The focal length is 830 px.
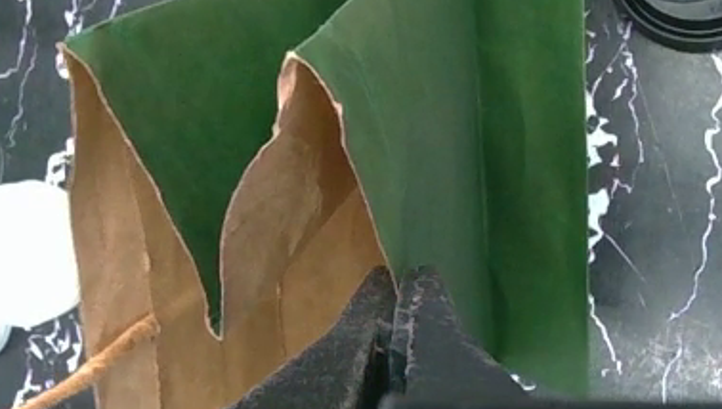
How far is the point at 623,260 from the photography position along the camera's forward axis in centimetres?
41.7

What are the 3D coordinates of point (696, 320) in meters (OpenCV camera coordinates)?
(0.169, 0.058, 0.403)

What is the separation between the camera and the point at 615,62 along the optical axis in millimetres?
410

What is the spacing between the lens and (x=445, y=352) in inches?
3.94

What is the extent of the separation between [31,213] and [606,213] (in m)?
0.36

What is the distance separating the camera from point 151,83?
0.14m

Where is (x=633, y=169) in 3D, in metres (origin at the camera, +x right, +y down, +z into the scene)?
(0.139, -0.018, 0.411)

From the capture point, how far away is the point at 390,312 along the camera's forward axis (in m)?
0.12

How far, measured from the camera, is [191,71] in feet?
0.50

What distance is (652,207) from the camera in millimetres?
408

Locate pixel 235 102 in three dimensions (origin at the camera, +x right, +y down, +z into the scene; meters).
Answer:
(-0.023, -0.020, 0.161)

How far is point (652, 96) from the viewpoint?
0.40m

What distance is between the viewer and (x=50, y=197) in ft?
1.81
